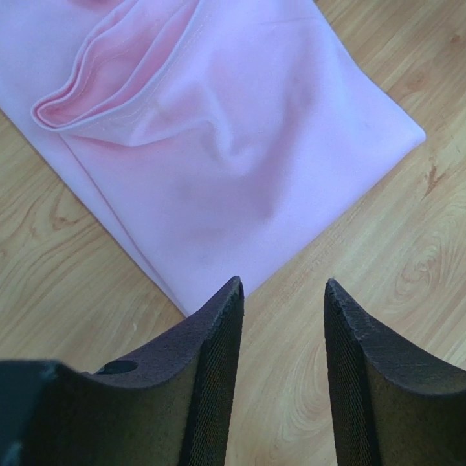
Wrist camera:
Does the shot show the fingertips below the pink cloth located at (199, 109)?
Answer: Yes.
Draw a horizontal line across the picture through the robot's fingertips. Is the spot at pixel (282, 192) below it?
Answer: No.
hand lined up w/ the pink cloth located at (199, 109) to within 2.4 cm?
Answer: No.
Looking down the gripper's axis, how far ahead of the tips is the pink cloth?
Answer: Around 14.8 cm forward.
